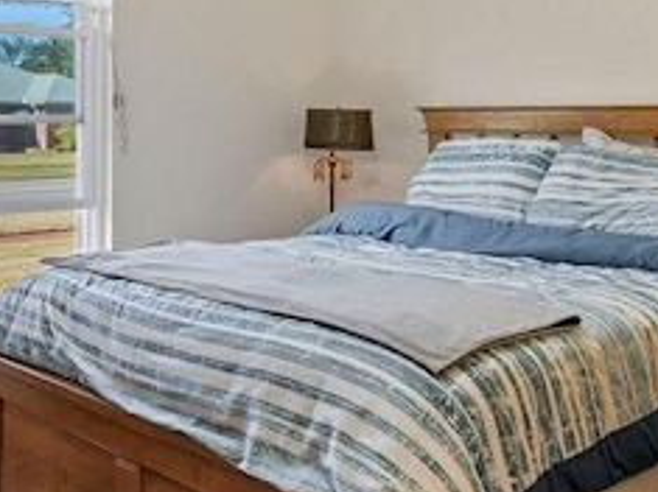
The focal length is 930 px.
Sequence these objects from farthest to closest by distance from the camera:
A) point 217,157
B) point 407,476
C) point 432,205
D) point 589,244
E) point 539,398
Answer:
1. point 217,157
2. point 432,205
3. point 589,244
4. point 539,398
5. point 407,476

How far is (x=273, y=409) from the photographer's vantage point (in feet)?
5.71

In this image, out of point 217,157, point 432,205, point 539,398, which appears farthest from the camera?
point 217,157

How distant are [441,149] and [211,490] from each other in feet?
7.04

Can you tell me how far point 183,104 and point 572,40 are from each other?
1681 millimetres

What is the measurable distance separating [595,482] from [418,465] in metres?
0.54

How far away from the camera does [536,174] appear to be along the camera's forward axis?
11.0 feet

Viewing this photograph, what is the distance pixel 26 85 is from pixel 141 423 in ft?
6.54

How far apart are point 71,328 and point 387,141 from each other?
2.54 m

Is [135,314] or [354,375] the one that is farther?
[135,314]

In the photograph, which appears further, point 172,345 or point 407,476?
point 172,345

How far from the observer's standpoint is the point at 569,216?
308 cm

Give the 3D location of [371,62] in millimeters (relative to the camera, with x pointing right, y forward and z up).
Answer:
(207, 4541, 917)

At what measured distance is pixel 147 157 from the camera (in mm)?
3924

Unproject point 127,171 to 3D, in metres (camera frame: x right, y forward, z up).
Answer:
(-0.85, 3.86, 0.32)

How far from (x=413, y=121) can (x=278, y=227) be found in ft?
2.72

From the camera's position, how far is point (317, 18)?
457cm

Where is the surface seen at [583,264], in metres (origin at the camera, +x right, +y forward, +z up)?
(0.73, 2.73, -0.04)

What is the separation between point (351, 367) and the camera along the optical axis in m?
1.72

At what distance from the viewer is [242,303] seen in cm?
206

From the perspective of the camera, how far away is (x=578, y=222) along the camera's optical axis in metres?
3.04

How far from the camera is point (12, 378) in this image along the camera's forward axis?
245 centimetres

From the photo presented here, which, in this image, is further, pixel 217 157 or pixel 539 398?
pixel 217 157
